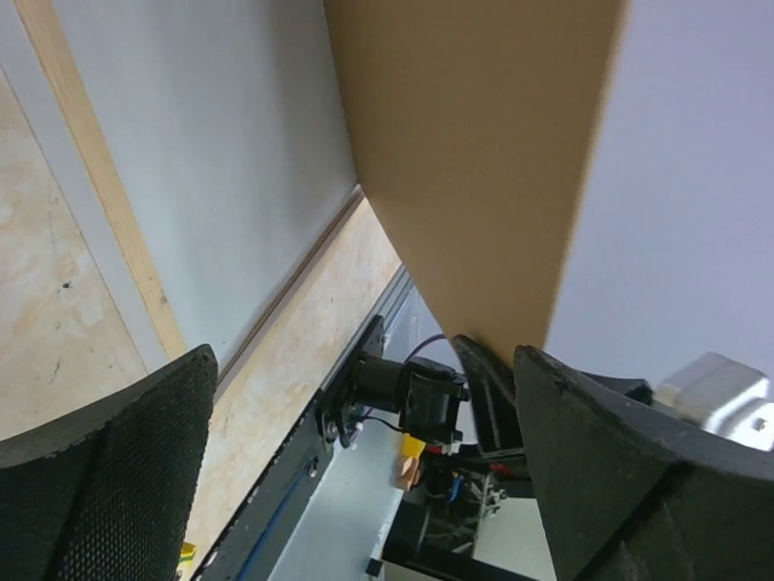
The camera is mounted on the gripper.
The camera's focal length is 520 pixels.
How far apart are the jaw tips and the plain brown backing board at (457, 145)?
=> ~17.7 cm
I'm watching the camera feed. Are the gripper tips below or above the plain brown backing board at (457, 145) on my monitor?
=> below
